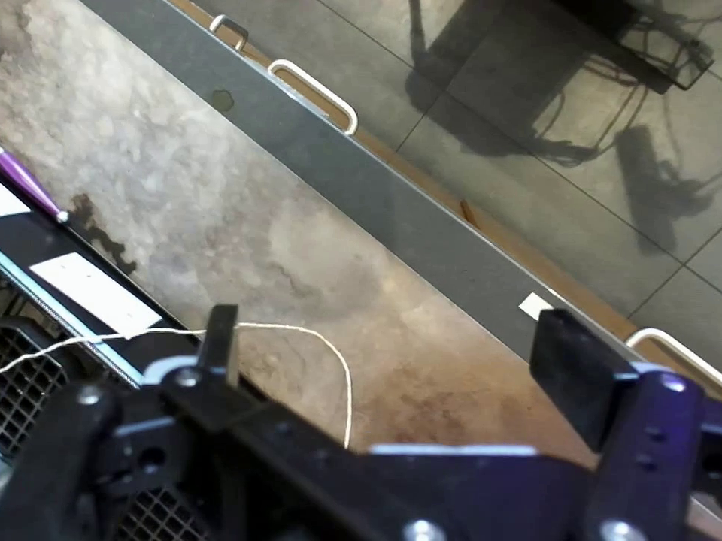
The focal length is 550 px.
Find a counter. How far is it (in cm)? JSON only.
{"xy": [347, 176], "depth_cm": 41.9}
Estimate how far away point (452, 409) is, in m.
0.427
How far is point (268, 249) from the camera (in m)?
0.446
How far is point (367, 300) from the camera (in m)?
0.431
